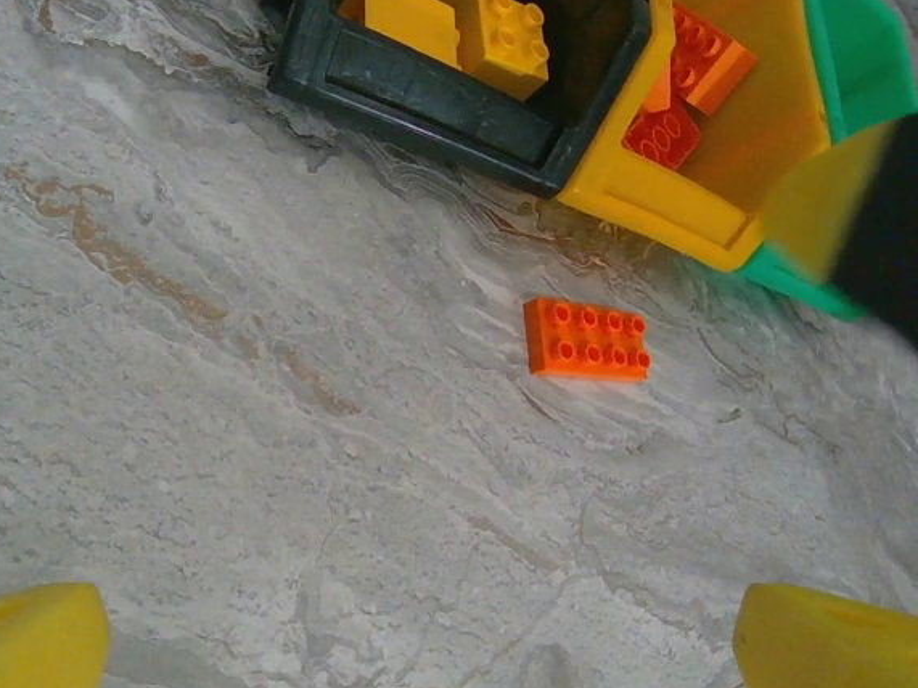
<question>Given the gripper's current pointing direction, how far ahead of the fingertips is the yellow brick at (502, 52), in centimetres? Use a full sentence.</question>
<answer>Depth-wise, along the approach, the yellow brick at (502, 52) lies in front of the fingers by 19.6 cm.</answer>
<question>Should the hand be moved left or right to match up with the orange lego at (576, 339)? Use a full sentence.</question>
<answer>Measured against the claw, the orange lego at (576, 339) lies right.</answer>
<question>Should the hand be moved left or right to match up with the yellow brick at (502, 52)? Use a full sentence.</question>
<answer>With respect to the fingers, the yellow brick at (502, 52) is located on the right.</answer>
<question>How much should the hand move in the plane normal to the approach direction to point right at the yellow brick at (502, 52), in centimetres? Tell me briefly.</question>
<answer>Go 3.0 cm right and 8.2 cm up.</answer>
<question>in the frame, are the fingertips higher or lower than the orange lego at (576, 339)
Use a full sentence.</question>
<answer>The fingertips are lower in the frame.</answer>
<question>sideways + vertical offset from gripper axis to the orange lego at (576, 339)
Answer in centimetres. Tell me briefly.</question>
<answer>Go 6.7 cm right and 2.8 cm down.</answer>
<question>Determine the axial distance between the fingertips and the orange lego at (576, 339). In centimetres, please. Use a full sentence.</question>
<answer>The approach depth from the fingertips to the orange lego at (576, 339) is about 18.2 cm.</answer>
